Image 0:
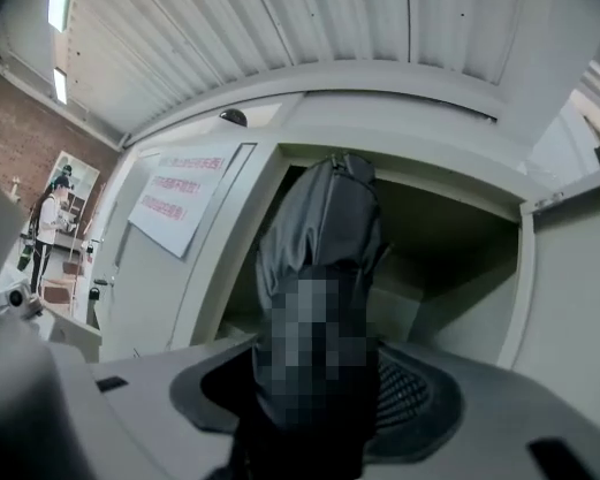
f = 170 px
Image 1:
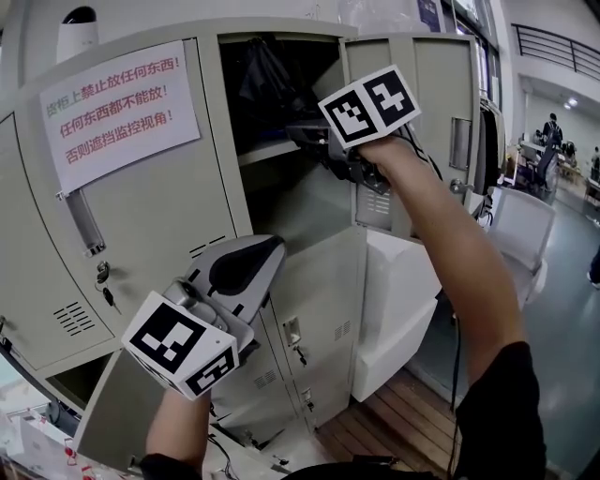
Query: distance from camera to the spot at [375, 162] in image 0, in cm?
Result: I'd say 14.1 centimetres.
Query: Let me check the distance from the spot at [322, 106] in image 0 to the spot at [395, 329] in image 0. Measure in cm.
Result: Best guess: 109.4 centimetres.
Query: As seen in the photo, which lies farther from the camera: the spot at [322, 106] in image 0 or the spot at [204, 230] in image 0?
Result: It's the spot at [322, 106] in image 0.
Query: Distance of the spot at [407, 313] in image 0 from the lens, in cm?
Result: That's 40.5 centimetres.
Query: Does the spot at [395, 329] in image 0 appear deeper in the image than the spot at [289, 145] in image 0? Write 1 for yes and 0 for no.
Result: 1
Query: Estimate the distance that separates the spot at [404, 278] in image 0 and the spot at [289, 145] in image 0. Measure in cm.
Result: Close to 45.8 centimetres.
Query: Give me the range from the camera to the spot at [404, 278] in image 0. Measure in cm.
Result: The spot at [404, 278] in image 0 sits about 43.6 centimetres away.
